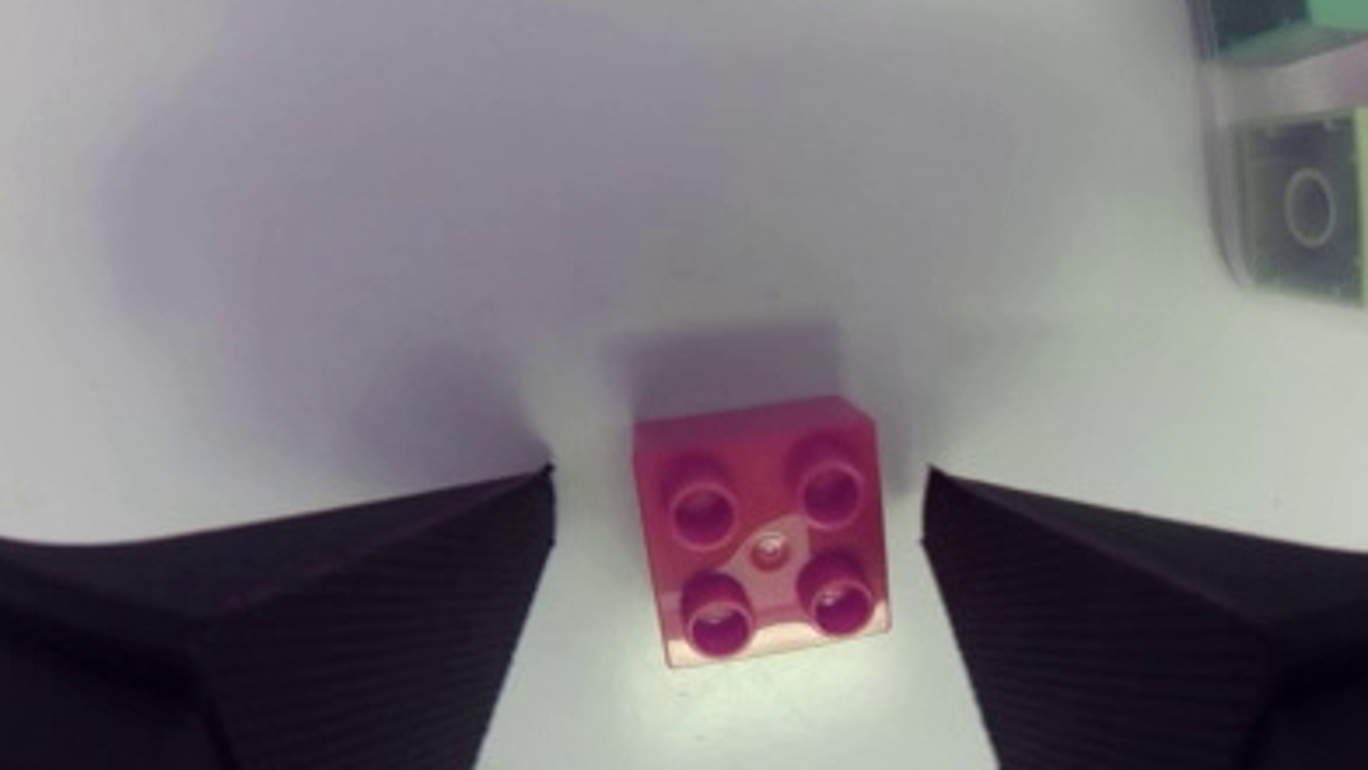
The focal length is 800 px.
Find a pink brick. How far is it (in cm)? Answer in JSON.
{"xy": [753, 477], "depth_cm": 9.8}
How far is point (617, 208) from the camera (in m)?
0.113
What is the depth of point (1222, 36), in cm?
12.1
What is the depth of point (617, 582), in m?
0.115
